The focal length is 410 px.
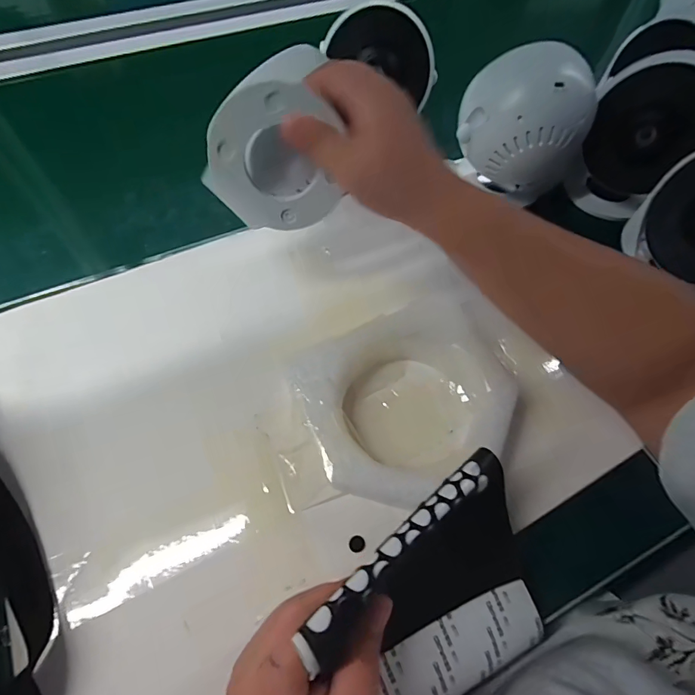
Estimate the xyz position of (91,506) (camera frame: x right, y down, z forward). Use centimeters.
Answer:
(-17.6, 10.9, 27.9)

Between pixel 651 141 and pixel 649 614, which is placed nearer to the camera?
pixel 649 614

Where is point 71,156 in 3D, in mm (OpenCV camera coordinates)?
(-591, -409, 869)

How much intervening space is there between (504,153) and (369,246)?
0.151m

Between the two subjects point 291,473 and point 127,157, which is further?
point 127,157

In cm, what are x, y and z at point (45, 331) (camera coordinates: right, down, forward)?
(-24.9, -1.3, 33.4)

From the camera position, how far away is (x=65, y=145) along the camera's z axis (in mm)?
852

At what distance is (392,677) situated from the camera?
0.728ft

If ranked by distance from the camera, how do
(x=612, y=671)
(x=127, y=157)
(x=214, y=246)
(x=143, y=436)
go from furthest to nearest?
(x=127, y=157)
(x=214, y=246)
(x=143, y=436)
(x=612, y=671)

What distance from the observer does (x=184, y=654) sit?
0.239 metres

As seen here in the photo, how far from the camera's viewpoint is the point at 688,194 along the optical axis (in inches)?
12.81

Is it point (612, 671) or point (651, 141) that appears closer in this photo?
point (612, 671)

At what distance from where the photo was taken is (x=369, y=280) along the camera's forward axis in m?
0.361

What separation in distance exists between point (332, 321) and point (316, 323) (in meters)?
0.014

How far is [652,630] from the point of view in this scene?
0.752 ft

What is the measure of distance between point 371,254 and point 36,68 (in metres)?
0.658

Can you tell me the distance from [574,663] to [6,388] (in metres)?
0.435

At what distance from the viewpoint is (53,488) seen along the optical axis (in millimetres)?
283

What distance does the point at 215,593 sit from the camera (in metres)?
0.256

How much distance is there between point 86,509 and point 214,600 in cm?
10.9

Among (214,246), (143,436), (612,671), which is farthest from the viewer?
(214,246)

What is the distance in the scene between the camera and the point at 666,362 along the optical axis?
0.876 feet

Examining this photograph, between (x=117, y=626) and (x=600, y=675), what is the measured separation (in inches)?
10.92
